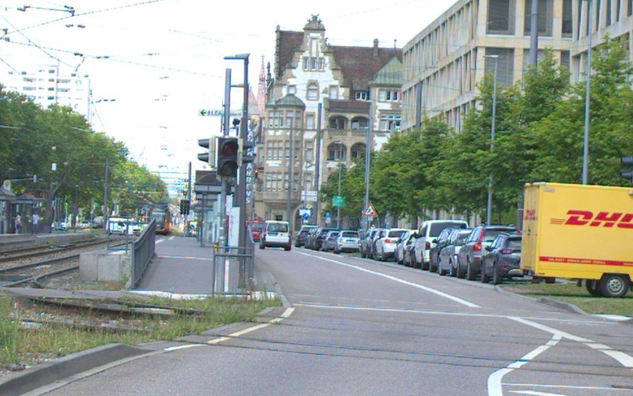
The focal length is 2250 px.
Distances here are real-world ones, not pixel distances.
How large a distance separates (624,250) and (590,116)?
1767 cm

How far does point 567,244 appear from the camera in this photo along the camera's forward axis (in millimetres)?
56200

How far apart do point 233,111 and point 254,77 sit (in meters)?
3.21

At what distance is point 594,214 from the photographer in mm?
56260

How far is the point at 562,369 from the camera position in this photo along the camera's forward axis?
23.7 meters

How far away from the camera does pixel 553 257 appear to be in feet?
187

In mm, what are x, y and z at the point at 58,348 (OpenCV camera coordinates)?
(-2391, 1385, 20794)

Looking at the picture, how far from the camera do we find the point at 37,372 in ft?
60.1

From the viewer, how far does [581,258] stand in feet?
184

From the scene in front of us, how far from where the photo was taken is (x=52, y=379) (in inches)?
723

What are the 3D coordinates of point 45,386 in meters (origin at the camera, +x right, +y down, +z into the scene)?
(-2.18, 1.50, 18.02)

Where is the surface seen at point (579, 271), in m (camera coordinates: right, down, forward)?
(6.56, 1.82, 56.18)

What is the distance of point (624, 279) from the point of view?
185ft

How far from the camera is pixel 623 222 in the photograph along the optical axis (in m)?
56.3
